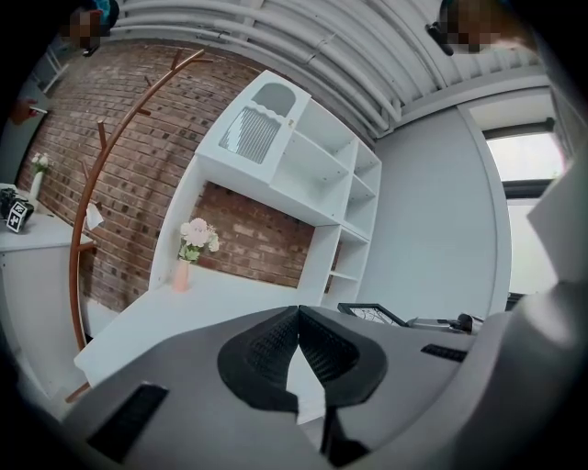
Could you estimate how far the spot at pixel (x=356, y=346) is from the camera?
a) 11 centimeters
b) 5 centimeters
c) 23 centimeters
b)
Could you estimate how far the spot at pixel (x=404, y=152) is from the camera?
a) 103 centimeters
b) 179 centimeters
a)
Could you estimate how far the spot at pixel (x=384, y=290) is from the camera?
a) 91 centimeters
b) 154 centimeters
a)
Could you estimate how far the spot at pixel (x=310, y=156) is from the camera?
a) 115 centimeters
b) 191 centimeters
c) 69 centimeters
c)
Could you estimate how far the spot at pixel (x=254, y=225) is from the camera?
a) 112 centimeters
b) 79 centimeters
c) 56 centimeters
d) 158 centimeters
b)
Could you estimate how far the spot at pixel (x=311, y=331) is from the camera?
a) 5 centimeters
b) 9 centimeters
b)
